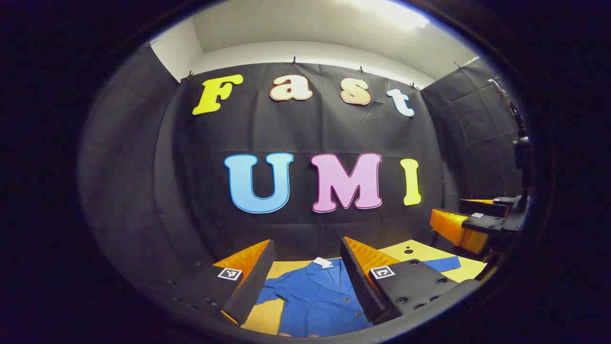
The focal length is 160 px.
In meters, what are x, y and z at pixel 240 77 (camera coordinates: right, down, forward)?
(-0.369, -0.642, 0.649)

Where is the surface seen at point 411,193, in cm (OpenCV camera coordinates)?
(57.3, 10.7, 67.3)

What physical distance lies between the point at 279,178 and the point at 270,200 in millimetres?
116

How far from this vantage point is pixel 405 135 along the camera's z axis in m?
0.68

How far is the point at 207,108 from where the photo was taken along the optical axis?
634 mm

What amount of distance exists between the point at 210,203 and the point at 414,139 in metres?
1.15

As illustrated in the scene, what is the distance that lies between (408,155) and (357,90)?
494mm

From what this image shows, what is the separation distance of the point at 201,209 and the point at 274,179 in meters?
0.43

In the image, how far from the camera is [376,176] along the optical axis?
672mm

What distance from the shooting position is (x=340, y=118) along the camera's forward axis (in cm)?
68.0

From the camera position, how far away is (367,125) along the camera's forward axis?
687 millimetres

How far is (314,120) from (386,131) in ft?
1.25

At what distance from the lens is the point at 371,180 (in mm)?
669

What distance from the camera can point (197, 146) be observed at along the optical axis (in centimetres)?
63.2

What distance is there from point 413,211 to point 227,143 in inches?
41.53

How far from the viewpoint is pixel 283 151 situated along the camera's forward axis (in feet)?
2.17

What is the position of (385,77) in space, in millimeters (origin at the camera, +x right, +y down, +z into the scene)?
(556, -771, 728)

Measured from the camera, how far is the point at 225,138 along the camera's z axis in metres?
0.64
